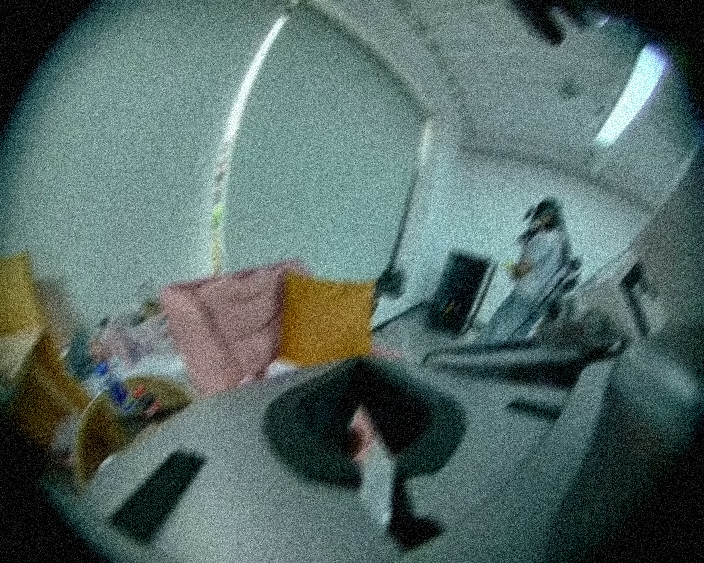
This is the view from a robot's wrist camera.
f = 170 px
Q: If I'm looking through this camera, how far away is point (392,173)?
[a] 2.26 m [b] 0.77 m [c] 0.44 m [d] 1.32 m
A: [d]
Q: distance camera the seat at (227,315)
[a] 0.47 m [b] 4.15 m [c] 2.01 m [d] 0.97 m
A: [a]
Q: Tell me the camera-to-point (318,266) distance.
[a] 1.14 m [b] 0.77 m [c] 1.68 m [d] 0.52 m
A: [a]
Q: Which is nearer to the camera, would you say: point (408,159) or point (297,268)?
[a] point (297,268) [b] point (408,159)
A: [a]
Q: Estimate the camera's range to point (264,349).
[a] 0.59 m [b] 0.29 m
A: [a]
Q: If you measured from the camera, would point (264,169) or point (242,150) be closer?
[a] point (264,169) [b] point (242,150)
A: [b]
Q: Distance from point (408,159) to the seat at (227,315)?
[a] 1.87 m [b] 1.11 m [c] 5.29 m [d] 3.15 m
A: [a]
